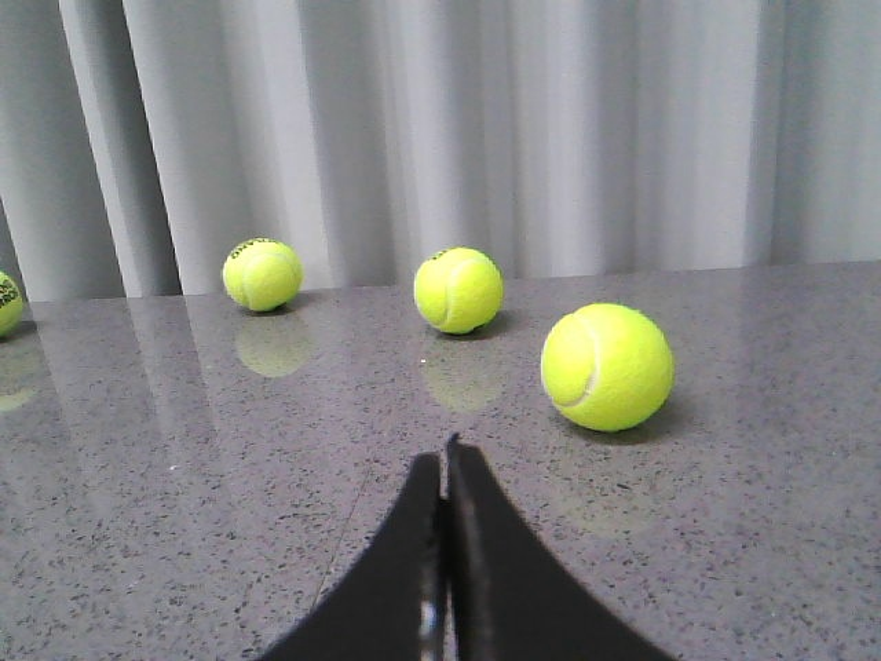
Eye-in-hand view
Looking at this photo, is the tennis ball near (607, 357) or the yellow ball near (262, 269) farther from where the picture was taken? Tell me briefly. the yellow ball
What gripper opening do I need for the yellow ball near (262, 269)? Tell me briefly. About 2.7 inches.
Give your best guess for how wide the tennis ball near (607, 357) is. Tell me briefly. Maybe 2.6 inches.
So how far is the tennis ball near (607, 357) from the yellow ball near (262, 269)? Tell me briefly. Around 14.2 inches, point to point.
